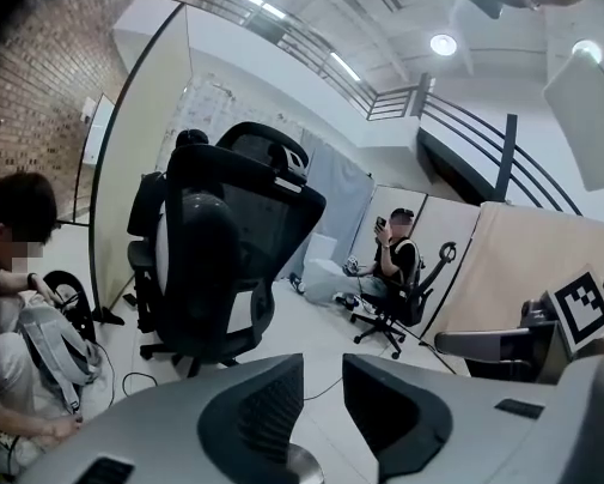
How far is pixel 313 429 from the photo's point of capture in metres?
0.598

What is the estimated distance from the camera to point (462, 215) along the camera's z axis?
1.657m

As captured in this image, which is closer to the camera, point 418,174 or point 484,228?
point 484,228

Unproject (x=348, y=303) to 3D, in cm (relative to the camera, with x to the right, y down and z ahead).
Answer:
(55.4, 74.2, 204.2)

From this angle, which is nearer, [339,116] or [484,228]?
[484,228]

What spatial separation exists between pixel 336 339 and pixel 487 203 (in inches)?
84.43

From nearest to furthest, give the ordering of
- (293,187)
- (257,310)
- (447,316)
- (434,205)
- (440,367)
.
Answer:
(293,187)
(257,310)
(440,367)
(447,316)
(434,205)

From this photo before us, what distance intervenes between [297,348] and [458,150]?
308.7 centimetres

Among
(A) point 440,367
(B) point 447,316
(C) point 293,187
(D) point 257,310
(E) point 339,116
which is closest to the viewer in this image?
(C) point 293,187

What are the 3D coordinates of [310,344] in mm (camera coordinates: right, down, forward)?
(49, 781, 1254)

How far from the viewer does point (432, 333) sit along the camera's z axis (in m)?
1.532

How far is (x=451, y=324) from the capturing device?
1.383 meters

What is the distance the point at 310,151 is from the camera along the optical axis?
1933mm

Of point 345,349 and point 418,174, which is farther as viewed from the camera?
point 418,174

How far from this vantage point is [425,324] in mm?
1699

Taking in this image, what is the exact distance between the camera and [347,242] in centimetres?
266.2

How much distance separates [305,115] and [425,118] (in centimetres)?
194.5

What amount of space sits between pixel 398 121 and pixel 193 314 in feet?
11.735

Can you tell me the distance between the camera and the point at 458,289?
143.9 cm

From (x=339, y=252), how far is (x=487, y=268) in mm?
1881

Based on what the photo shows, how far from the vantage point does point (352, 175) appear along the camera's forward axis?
2.347 m

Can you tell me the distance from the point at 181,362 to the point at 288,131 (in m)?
2.100

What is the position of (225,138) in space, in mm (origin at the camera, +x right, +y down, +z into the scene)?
(-197, -263, 426)
